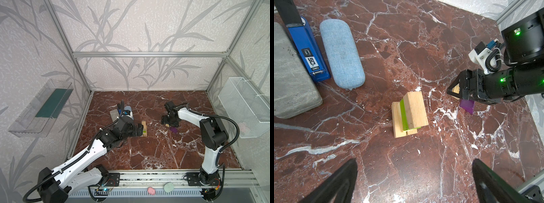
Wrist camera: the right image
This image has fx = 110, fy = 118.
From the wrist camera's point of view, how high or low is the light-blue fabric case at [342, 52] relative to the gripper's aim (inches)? 2.6 inches up
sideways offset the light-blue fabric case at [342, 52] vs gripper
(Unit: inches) 6.0 inches to the left
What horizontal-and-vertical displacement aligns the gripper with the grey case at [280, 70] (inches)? 9.1 inches to the left / 1.7 inches up
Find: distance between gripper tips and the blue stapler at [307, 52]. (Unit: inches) approximately 10.8 inches
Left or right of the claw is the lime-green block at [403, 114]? left
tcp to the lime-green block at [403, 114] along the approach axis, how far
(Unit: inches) approximately 5.4 inches
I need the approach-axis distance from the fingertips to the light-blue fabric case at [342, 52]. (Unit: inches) approximately 7.8 inches
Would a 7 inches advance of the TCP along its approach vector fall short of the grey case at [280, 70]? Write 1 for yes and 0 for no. 0
